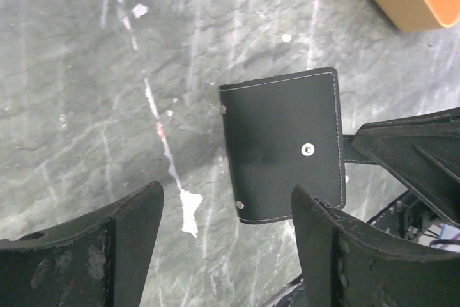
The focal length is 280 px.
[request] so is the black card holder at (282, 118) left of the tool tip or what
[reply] no
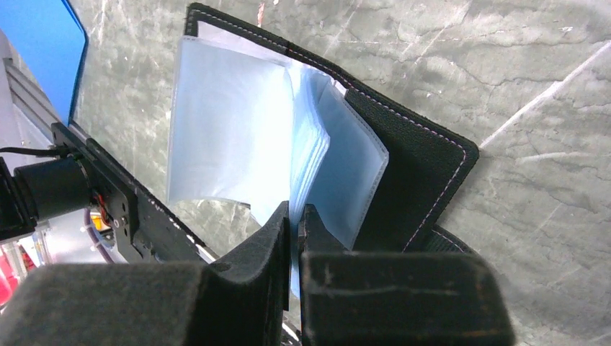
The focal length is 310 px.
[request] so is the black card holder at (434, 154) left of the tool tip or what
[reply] no
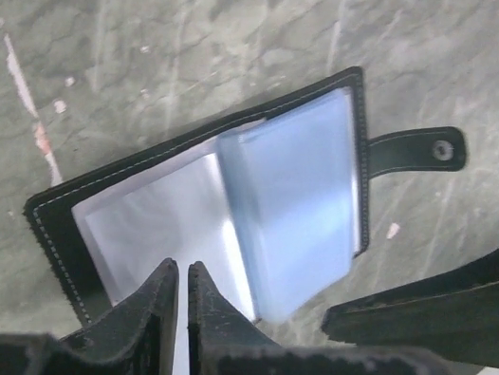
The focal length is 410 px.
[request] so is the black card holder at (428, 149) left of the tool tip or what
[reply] no
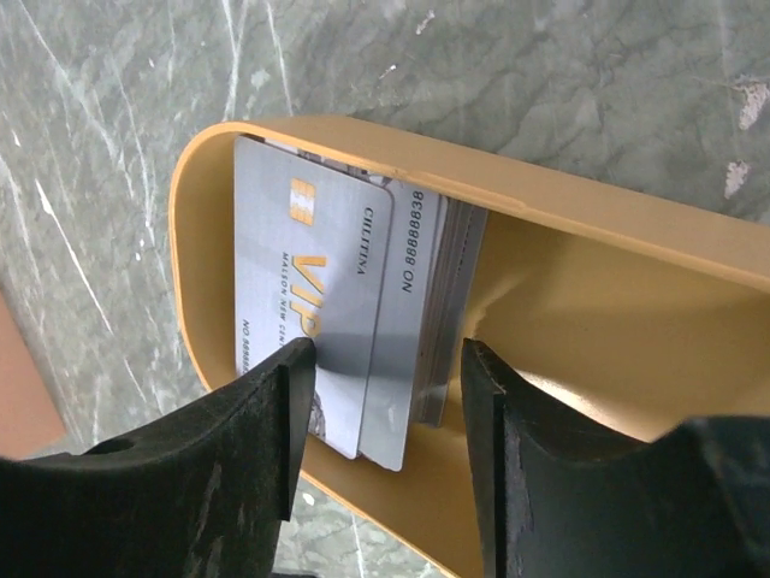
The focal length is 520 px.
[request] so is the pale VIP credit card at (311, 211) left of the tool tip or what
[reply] yes
